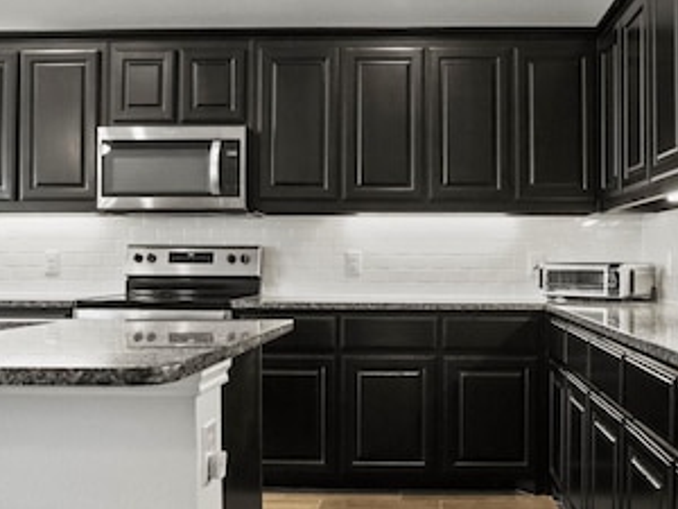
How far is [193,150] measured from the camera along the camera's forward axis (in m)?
4.30

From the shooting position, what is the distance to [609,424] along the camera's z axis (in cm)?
248

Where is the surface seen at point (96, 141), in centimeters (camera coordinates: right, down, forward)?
(-130, -61, 448)

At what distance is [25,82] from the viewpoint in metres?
4.54

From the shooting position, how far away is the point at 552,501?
3.73 metres

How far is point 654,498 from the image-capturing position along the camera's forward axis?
193cm

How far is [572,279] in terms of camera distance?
3.84 m

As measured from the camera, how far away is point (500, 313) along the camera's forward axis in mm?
3884

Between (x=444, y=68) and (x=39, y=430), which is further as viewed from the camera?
(x=444, y=68)

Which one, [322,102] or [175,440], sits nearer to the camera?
[175,440]

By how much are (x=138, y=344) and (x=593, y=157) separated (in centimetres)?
304

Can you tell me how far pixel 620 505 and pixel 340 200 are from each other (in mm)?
2402

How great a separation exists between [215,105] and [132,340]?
2.75 m

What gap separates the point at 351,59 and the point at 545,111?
1.07 meters

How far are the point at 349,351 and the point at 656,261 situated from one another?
1.65 m

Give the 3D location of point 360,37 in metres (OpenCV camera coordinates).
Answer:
(0.13, -1.16, 4.28)

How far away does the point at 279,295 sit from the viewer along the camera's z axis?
4.62m

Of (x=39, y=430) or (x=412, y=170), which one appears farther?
(x=412, y=170)

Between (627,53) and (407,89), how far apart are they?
124 cm

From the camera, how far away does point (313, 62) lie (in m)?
4.31

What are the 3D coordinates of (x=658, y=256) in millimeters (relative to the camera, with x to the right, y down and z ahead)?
(1643, 11, 3929)
